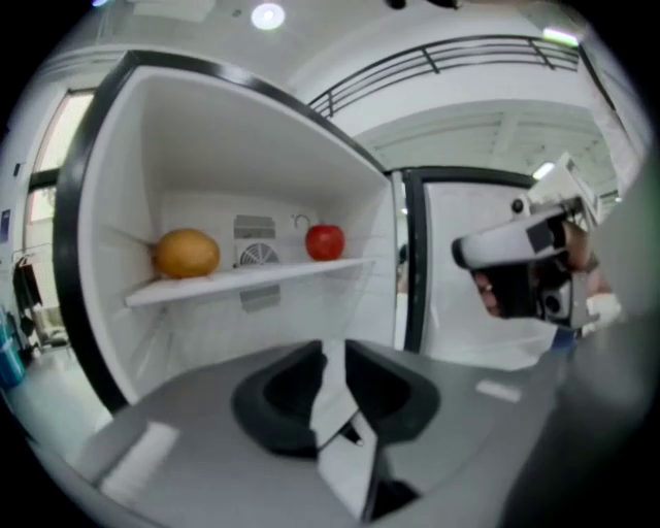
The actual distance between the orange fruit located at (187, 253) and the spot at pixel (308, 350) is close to 165 millimeters.
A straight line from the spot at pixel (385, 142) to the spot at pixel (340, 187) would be 2239 millimeters long.
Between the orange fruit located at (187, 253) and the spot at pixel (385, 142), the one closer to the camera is the orange fruit located at (187, 253).
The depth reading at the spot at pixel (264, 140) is 137 millimeters.
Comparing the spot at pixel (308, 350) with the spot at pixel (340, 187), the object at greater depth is the spot at pixel (340, 187).
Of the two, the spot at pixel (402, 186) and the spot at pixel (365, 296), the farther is the spot at pixel (365, 296).
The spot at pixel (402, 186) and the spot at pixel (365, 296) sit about 245 millimeters from each other.
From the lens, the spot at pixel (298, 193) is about 305 millimeters away.
